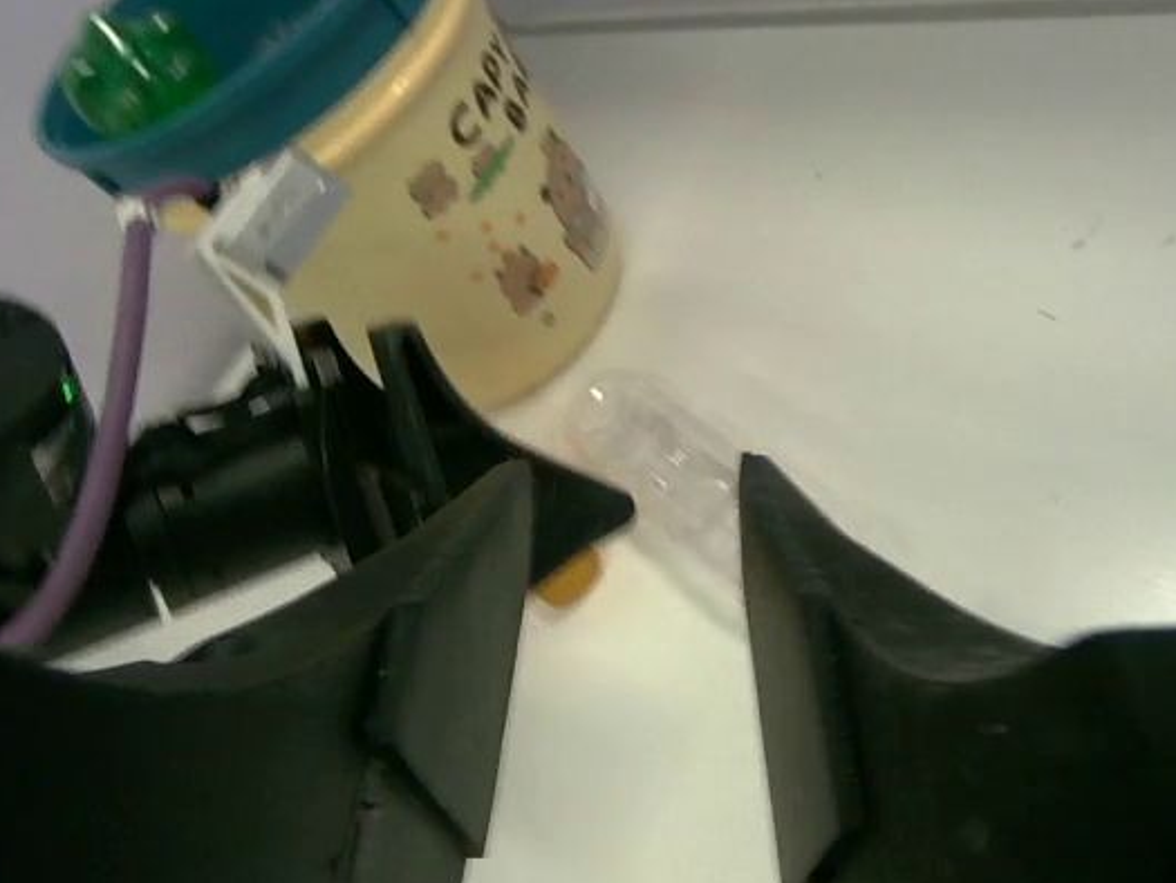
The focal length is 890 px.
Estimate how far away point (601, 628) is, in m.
0.488
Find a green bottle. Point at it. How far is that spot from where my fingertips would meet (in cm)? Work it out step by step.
Where the fingertips would meet: pixel (634, 477), depth ≈ 14.9 cm
Green bottle: pixel (140, 70), depth ≈ 39.5 cm
Ahead = object depth − fingertip depth = 39.5 − 14.9 = 24.6 cm
Right of the fingertips ≈ -23.2 cm
Down from the fingertips ≈ -15.1 cm
Straight-line distance = √(ahead² + right² + down²) = √(24.6² + (-23.2)² + (-15.1)²) = 37.0 cm
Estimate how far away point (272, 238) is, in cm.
27.6
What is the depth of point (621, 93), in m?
0.759
